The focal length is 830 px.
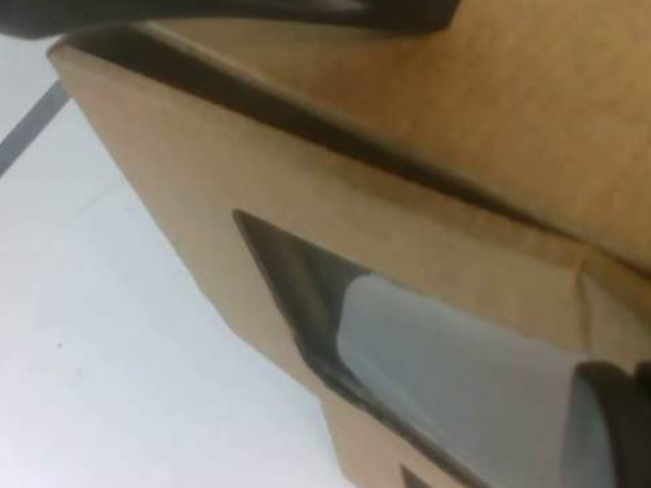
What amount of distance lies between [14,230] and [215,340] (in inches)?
8.09

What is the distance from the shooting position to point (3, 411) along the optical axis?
0.498 m

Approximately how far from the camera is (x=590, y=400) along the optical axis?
0.357ft

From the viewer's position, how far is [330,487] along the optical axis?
410 millimetres

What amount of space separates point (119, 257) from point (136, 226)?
26 millimetres

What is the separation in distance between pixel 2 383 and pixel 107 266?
0.097m

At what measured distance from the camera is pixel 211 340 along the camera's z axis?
48.6cm

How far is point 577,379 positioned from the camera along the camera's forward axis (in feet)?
0.382

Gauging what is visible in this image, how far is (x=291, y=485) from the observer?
41.6 centimetres

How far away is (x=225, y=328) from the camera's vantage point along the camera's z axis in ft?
1.603

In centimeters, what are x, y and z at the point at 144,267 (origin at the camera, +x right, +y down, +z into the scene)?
(-11.8, 1.6, 53.8)

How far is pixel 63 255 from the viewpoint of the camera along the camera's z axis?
566mm

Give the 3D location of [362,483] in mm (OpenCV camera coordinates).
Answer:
(17, 112, 385)

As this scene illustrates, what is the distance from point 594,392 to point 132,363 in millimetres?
417

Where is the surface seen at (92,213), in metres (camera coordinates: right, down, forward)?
(-0.164, -0.022, 0.584)

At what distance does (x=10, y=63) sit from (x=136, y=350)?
1.200ft

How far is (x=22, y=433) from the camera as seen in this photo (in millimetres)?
484
